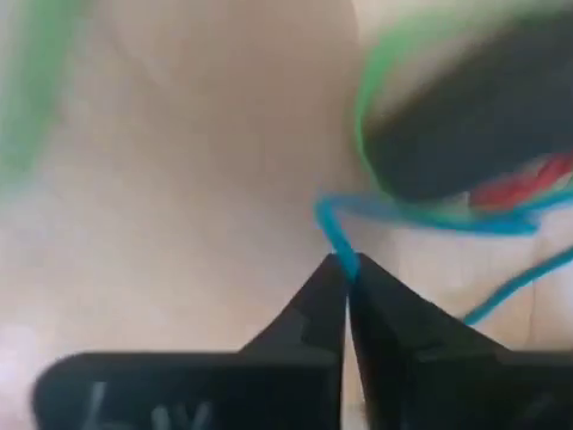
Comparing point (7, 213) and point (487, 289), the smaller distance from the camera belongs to point (7, 213).
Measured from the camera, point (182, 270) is 4 in away.
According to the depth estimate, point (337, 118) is 4 in from the camera.
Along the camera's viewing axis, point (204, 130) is 4 in out.
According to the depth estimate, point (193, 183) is 4 in from the camera.
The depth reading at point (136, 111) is 3 in.
